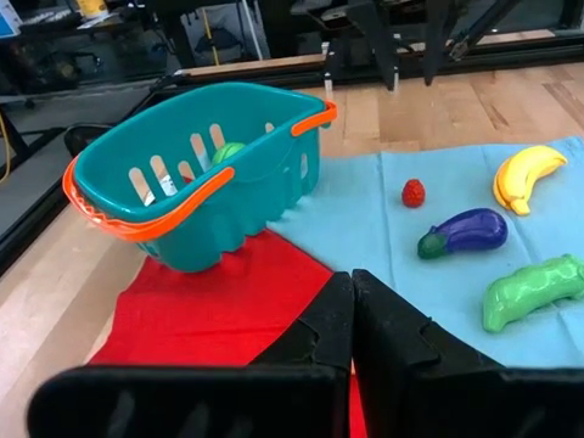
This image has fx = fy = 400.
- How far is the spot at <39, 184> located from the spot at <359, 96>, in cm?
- 229.7 centimeters
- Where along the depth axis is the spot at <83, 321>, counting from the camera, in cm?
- 33.7 centimeters
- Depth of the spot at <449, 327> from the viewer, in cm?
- 26.5 centimeters
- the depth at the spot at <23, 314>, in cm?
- 35.5 centimeters
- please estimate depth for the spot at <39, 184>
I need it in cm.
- 231.2 centimeters
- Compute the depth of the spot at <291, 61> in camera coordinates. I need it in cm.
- 76.4 centimeters
